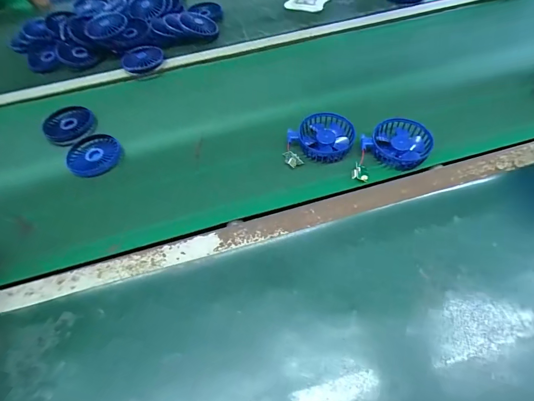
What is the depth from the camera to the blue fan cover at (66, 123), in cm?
58.1
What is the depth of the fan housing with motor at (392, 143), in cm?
51.4
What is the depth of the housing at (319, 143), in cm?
52.8
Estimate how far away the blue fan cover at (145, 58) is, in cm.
66.8
